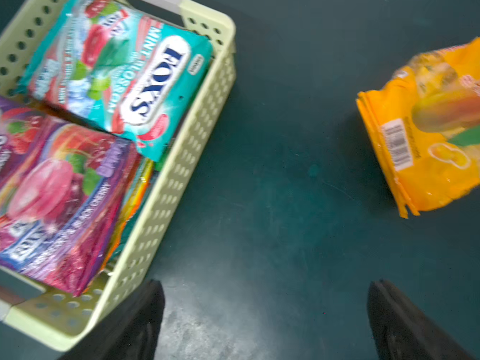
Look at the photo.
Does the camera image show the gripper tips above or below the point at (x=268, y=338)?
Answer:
above
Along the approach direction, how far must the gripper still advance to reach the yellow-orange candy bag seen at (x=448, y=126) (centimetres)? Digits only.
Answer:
18.5
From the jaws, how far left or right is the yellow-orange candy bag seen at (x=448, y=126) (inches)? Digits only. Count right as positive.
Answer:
7.9
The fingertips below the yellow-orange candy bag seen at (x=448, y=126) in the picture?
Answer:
yes
